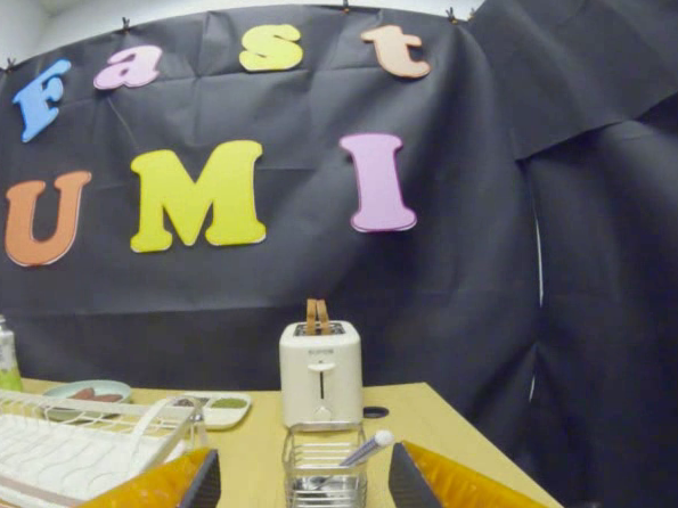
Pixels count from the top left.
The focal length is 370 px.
Is point [561, 417] nearer to the camera than point [285, 362], or the other way round?
Point [285, 362] is closest.
Compare the depth of point [198, 330] and point [237, 455]. Which is farther?
Looks like point [198, 330].
What depth would a depth sensor at the camera report for point [64, 357]?
Close to 72.1 cm.
From where this photo was taken, how far away is point [455, 394]?
The depth is 82.9 cm.
